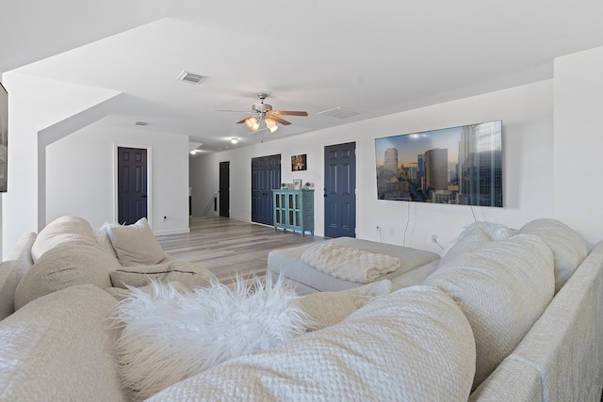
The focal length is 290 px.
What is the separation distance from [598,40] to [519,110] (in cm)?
120

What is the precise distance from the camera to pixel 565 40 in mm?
2447

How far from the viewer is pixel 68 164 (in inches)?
221

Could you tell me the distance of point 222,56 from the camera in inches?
107

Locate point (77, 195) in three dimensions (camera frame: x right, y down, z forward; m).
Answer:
(-4.31, -0.11, 5.68)

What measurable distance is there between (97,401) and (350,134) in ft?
18.5

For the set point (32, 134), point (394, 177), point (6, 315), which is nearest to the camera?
point (6, 315)

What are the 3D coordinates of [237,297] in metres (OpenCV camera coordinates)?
(-0.16, 0.24, 0.74)

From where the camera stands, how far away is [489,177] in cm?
356

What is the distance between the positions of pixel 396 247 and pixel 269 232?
14.4 feet

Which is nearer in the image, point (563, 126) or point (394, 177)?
point (563, 126)

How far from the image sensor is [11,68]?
1872 millimetres

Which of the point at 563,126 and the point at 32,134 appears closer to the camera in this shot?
the point at 563,126

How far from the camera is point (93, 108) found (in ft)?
12.1

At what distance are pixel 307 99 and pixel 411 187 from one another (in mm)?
1973

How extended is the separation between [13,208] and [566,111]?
211 inches

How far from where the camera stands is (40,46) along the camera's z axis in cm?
174

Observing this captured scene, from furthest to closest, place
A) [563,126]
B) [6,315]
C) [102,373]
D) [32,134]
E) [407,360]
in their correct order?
[32,134] > [563,126] > [6,315] > [102,373] > [407,360]

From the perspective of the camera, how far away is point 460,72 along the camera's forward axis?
10.4 ft

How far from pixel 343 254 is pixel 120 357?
2.06 meters

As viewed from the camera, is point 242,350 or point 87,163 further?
point 87,163

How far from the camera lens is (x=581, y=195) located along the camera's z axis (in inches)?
102

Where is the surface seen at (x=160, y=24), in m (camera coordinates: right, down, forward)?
(-1.04, -1.30, 2.18)
